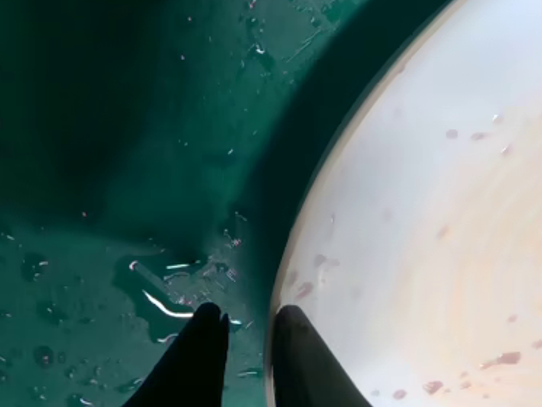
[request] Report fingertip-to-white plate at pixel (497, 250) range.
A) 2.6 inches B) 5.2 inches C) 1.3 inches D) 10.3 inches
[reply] A
